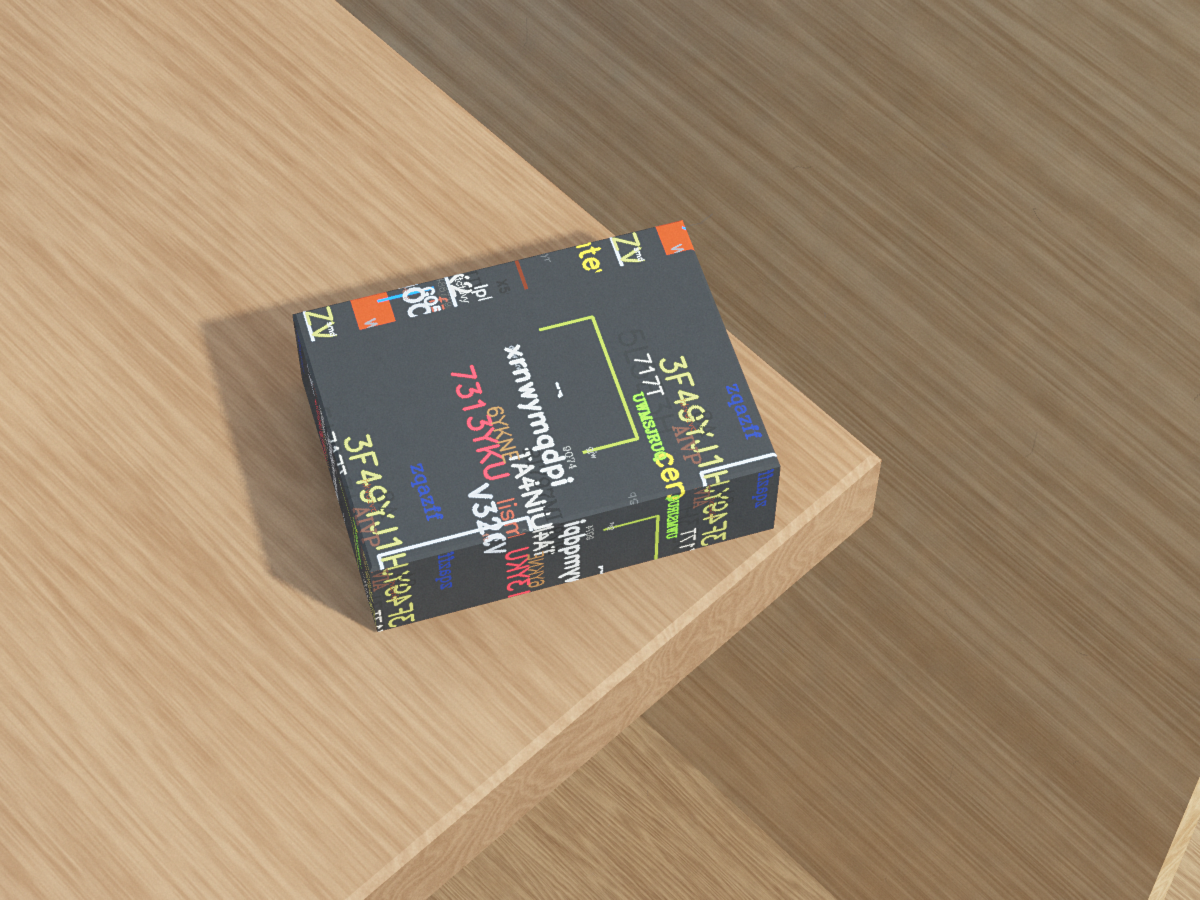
Quick one: depth of point x=549, y=18? (Unit: millimeters) No need to be exact. Answer: 1222
is the box located at x=535, y=424 further away than 430 mm from cam
Write 1 for yes and 0 for no. Answer: 1
Depth estimate for point x=811, y=810, please. (Unit: millimeters) No need to be exact. Answer: 1552
What's the depth to point x=1041, y=73? (Unit: millimeters) No need to be exact. Answer: 973
